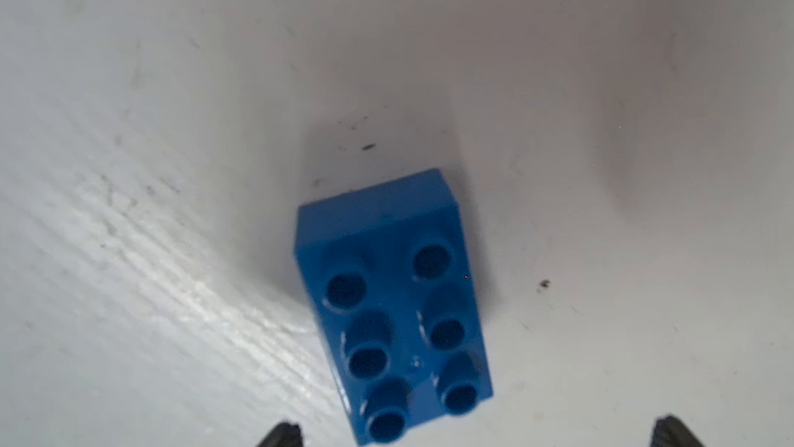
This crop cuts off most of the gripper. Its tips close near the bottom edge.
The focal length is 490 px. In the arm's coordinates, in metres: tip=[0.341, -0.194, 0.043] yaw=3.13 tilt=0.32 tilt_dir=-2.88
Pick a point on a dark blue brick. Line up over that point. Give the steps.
Dark blue brick: pixel (391, 311)
Where the gripper would land: (455, 393)
Offset right in the picture ≈ -0.012 m
Offset up in the picture ≈ 0.019 m
Picture right, in the arm's axes = (cos(yaw), sin(yaw)) = (cos(3.13), sin(3.13)) = (-1.000, 0.012)
Picture up, in the arm's axes = (-sin(yaw), cos(yaw)) = (-0.012, -1.000)
Move = offset right × picture right + offset up × picture up = -0.012 × (-1.000, 0.012) + 0.019 × (-0.012, -1.000) = (0.012, -0.019) m
Target = tip + move = (0.341, -0.194) + (0.012, -0.019) = (0.353, -0.213) m
Length of the move = √(0.012² + (-0.019)²) = 0.022 m
Lined up already (within 0.02 m)? 0.022 ≥ 0.02, so no
